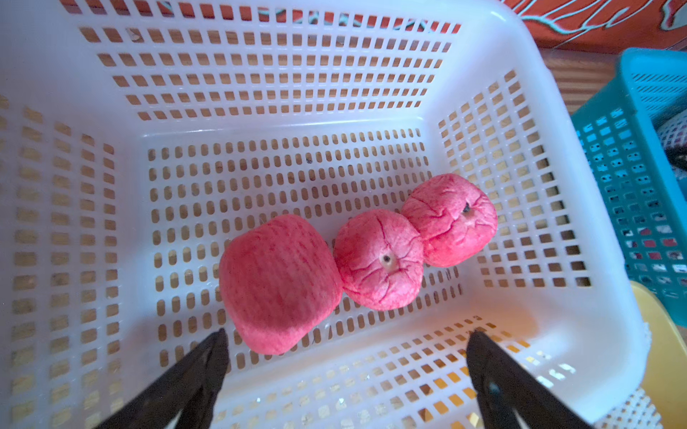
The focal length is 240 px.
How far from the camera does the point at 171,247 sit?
0.597 ft

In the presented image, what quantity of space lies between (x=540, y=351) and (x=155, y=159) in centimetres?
31.6

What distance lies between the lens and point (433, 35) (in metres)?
0.190

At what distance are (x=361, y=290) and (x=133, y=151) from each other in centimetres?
20.0

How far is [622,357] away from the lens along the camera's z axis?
14.5 centimetres

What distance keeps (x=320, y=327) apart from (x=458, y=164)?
194 millimetres

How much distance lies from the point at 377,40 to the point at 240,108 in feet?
0.393

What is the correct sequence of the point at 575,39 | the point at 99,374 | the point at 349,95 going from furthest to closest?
the point at 575,39 → the point at 349,95 → the point at 99,374

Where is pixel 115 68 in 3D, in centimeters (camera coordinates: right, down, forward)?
(-14.4, -8.1, 14.8)

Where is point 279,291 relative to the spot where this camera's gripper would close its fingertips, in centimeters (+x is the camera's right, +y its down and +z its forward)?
(-3.7, -0.7, 3.6)

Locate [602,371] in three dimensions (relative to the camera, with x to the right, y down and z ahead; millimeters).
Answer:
(151, 92, 143)

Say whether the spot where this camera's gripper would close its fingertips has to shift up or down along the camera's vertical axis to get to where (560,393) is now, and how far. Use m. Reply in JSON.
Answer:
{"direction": "down", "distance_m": 0.048}

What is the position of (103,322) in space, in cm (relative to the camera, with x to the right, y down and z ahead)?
(-14.7, 6.5, 14.5)

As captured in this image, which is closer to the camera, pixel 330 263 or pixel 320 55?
pixel 330 263

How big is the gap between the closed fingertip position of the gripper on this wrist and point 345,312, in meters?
0.114

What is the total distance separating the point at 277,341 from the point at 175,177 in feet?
0.488

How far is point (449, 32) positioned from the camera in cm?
19.1

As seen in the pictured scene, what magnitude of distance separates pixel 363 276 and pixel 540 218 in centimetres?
14.8

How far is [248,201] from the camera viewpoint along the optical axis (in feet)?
0.677

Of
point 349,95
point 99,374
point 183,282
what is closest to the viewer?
point 99,374

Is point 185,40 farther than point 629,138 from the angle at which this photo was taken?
No

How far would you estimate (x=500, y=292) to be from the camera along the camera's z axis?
218 millimetres

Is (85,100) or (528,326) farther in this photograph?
(528,326)

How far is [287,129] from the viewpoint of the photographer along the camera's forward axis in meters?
0.225

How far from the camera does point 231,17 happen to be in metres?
0.150

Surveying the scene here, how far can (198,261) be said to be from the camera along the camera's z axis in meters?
0.184

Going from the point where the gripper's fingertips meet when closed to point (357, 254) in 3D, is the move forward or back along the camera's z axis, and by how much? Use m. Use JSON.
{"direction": "forward", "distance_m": 0.064}
